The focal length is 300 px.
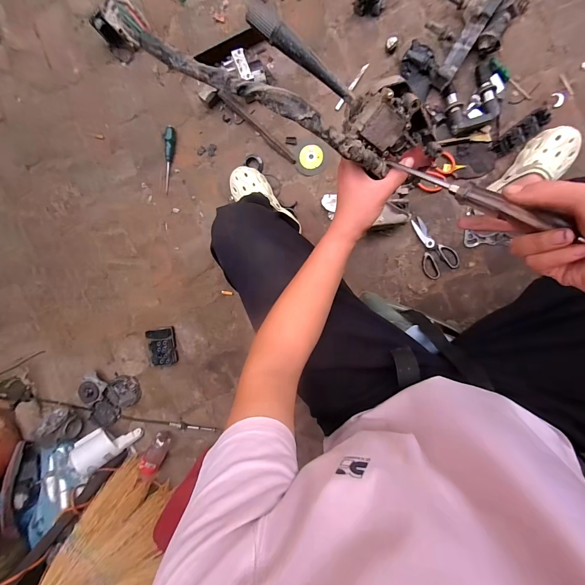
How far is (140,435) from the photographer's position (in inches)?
40.82

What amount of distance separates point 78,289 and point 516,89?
1.418 metres

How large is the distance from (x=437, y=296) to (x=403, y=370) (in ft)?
1.715

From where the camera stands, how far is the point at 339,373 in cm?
49.0

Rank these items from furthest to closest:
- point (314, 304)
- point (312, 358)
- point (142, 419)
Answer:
point (142, 419) → point (312, 358) → point (314, 304)

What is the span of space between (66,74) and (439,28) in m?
1.067

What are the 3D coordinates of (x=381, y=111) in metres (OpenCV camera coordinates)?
(0.089, -0.182, 0.297)

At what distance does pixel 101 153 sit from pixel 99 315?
0.530 meters

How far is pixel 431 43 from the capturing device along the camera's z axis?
2.491ft

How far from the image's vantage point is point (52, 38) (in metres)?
0.886

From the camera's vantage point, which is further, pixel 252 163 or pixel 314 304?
pixel 252 163

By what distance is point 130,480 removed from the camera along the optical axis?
1.004m

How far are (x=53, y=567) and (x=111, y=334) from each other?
0.661 metres

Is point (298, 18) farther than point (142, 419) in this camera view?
No

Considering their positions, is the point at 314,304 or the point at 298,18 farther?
the point at 298,18

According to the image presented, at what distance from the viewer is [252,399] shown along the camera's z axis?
341 millimetres

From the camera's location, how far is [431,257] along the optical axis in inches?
32.98

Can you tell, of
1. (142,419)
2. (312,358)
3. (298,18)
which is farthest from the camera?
(142,419)

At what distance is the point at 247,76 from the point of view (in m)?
0.770

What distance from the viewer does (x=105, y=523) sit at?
0.928m

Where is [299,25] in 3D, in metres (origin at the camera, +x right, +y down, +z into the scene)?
(0.021, -0.740, 0.819)

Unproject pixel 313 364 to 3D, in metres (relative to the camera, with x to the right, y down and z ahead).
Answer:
(0.034, 0.118, 0.486)

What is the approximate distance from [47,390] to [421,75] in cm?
155.3
